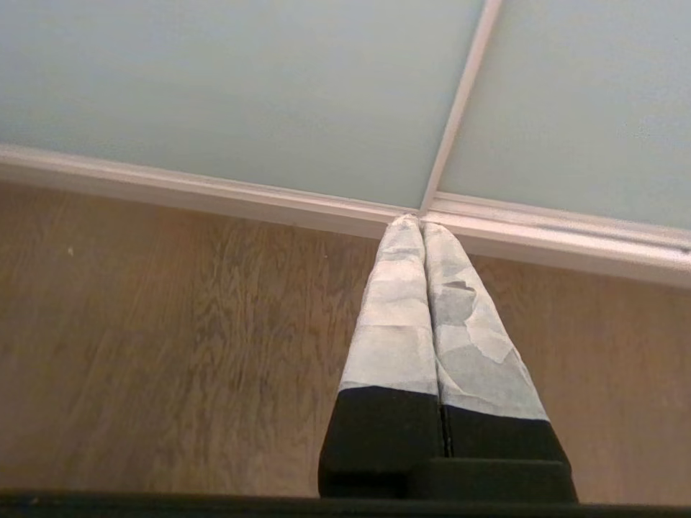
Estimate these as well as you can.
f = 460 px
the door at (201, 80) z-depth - 55.6 centimetres
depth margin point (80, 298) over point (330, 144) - 12.4 centimetres
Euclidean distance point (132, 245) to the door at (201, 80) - 35.1 centimetres
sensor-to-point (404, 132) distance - 57.5 centimetres
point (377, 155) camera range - 62.2 centimetres
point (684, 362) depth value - 73.5 centimetres
